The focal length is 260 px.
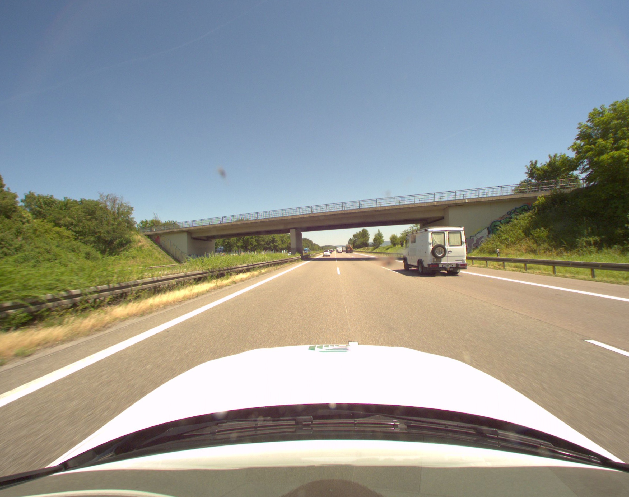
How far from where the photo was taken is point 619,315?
5182 millimetres

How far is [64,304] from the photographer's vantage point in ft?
20.2

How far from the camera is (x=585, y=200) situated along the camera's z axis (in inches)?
816

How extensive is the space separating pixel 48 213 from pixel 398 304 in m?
71.1

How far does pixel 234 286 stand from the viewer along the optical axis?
11.8m

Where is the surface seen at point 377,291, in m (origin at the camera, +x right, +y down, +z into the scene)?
(2.29, 1.53, 9.15)

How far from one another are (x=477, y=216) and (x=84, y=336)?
34801 millimetres

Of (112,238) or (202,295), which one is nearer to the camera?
(202,295)

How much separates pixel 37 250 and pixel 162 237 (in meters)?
24.6

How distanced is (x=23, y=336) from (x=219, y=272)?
9011 mm

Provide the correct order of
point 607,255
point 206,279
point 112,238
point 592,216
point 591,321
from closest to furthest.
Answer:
point 591,321
point 206,279
point 607,255
point 592,216
point 112,238

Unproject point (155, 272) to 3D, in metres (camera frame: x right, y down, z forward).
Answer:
(-5.41, 0.81, 9.02)

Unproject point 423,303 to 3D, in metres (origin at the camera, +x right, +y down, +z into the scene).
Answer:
(2.99, 1.50, 6.89)

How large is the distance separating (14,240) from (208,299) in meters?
30.7

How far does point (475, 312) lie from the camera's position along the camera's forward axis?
5.84 meters

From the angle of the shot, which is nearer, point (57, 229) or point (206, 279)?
point (206, 279)

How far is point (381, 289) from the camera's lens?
9.55m

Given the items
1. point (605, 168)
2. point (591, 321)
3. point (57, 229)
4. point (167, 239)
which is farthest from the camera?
point (167, 239)

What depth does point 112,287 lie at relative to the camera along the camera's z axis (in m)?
7.41

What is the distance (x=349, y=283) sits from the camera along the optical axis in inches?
450

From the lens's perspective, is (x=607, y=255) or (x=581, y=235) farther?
(x=581, y=235)

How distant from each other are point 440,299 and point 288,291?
5.31 metres

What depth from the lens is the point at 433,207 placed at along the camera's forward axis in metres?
31.3
